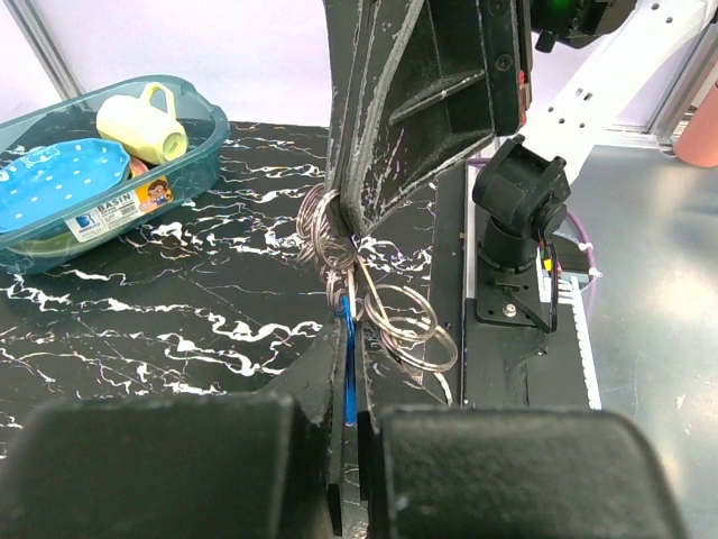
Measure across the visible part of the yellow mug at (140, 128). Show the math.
Actual span ≈ 9.9 cm
Endpoints: (109, 139), (175, 117)
Span in the image = √((175 − 109)² + (139 − 117)²) = 70 px
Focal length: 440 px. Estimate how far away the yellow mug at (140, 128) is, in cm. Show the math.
Depth = focal length × actual span / span in the image = 440 × 9.9 / 70 = 62.2 cm
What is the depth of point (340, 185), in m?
0.12
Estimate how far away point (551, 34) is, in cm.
24.8
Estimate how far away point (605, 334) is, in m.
0.47
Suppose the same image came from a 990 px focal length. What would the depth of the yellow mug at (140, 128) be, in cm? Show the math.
Depth = focal length × actual span / span in the image = 990 × 9.9 / 70 = 140.0 cm
